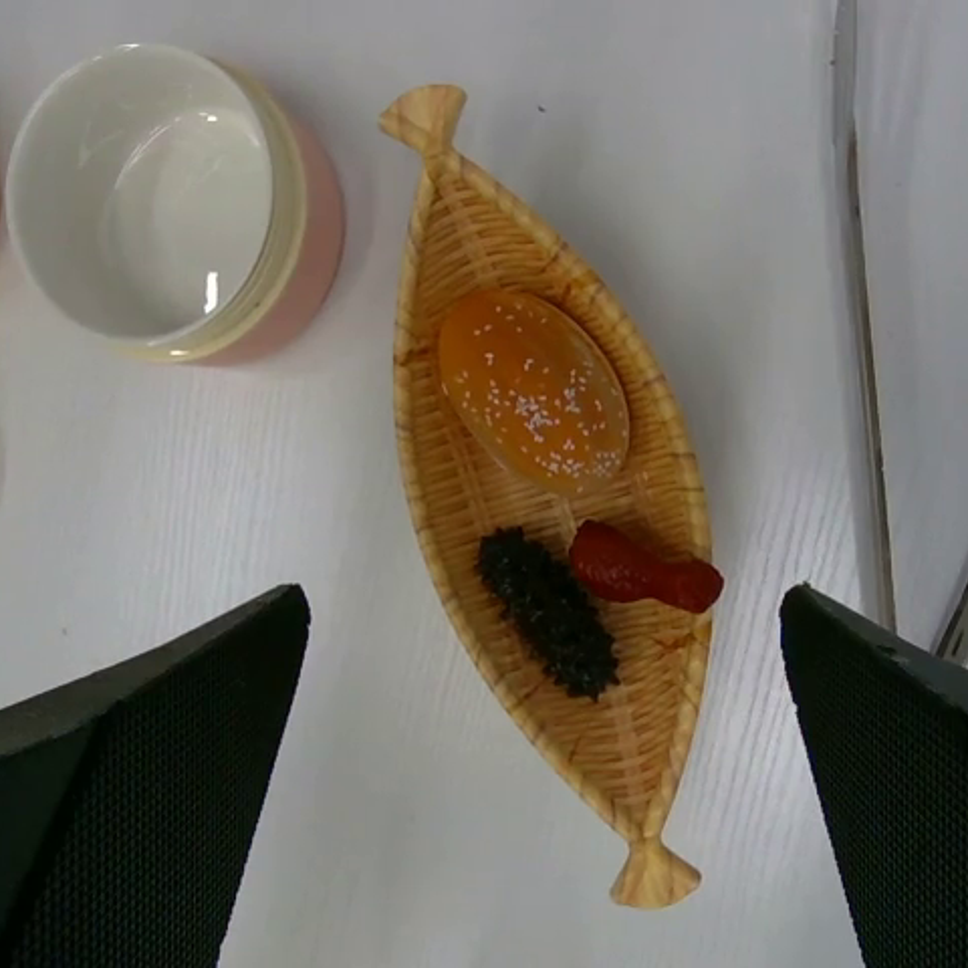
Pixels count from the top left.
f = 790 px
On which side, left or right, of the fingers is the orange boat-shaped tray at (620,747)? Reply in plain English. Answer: The orange boat-shaped tray at (620,747) is positioned to the gripper's right.
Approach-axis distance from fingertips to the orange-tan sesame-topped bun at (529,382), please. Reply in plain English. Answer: To be level with the orange-tan sesame-topped bun at (529,382), the gripper must still advance 11.7 cm.
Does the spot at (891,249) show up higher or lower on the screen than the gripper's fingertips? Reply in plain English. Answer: The spot at (891,249) is higher in the image.
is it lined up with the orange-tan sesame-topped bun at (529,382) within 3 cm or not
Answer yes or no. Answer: no
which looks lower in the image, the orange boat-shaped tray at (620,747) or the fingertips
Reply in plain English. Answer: In the image, the orange boat-shaped tray at (620,747) appears lower than the fingertips.
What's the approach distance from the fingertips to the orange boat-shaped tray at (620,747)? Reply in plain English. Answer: The orange boat-shaped tray at (620,747) lies ahead of the gripper tips, along the gripper axis, by 3.4 cm.
